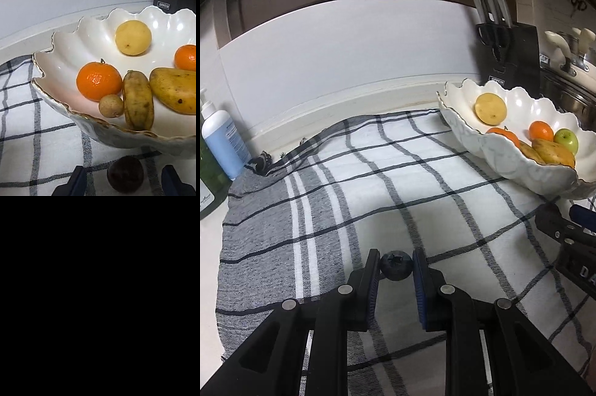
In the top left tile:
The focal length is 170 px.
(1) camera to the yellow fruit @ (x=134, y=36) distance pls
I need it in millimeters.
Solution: 223 millimeters
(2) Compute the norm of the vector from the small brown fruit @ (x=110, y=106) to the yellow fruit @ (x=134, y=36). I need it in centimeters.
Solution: 12.7 centimeters
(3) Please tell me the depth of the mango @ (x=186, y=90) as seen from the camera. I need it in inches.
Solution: 5.8 inches
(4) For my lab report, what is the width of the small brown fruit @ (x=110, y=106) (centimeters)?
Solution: 2.3 centimeters
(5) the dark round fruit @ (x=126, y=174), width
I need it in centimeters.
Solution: 2.9 centimeters
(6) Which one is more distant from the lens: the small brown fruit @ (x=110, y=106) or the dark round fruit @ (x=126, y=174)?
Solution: The small brown fruit
